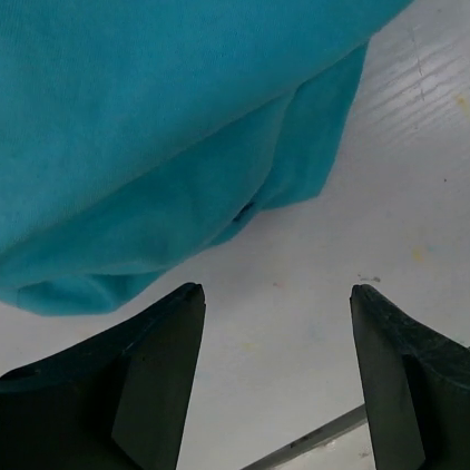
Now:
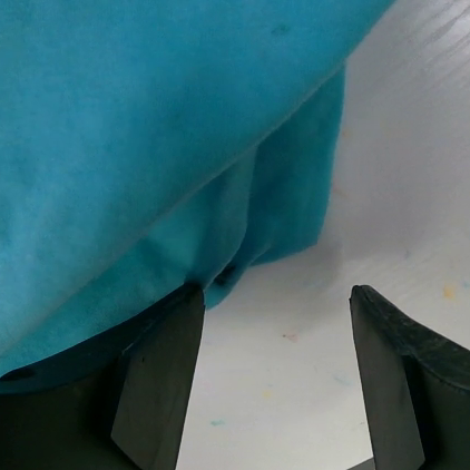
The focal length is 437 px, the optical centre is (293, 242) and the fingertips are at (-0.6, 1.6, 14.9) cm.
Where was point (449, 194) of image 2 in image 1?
[426, 166]
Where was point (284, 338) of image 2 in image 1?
[275, 286]
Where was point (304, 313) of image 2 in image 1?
[293, 263]
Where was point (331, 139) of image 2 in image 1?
[346, 105]
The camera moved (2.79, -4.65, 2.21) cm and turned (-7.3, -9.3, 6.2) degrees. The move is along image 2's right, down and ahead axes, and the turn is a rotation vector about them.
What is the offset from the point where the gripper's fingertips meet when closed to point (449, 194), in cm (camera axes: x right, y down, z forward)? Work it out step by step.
Same point in image 1: (426, 166)
Lens distortion: small
Without the rotation = (426, 166) rotated by (7.3, 9.3, -6.2) degrees = (501, 80)
Shift in y = 80 - 194 = -114 px
Pixels from centre = 80 - 242 = -162 px
Depth = (focal length * move down - pixels from centre * move ahead) / shift = (437 * (-4.65) - (-162) * 2.21) / (-114) = (-2032.05 - (-358.02)) / (-114) = -1674.03 / (-114) = 14.7 cm
Right of the camera = (x - centre x) * depth / focal length = (449 - 293) * 14.7 / 437 = 5.2 cm
Down from the camera = (y - centre y) * depth / focal length = (194 - 242) * 14.7 / 437 = -1.6 cm
Offset = (right, down, depth) - fingertips = (5.2, -1.6, 14.7) - (-0.6, 1.6, 14.9) = (5.8, -3.2, -0.2) cm
Between the fingers? no
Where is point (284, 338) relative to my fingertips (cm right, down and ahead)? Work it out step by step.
Same point in image 1: (275, 286)
Lens distortion: small
Without the rotation = (275, 286) rotated by (7.3, 9.3, -6.2) degrees = (348, 228)
Shift in y = 228 - 338 = -110 px
Pixels from centre = 228 - 242 = -14 px
Depth = (focal length * move down - pixels from centre * move ahead) / shift = (437 * (-4.65) - (-14) * 2.21) / (-110) = (-2032.05 - (-30.94)) / (-110) = -2001.11 / (-110) = 18.2 cm
Right of the camera = (x - centre x) * depth / focal length = (284 - 293) * 18.2 / 437 = -0.4 cm
Down from the camera = (y - centre y) * depth / focal length = (338 - 242) * 18.2 / 437 = 4.0 cm
Offset = (right, down, depth) - fingertips = (-0.4, 4.0, 18.2) - (-0.6, 1.6, 14.9) = (0.2, 2.4, 3.3) cm
Between the fingers? no
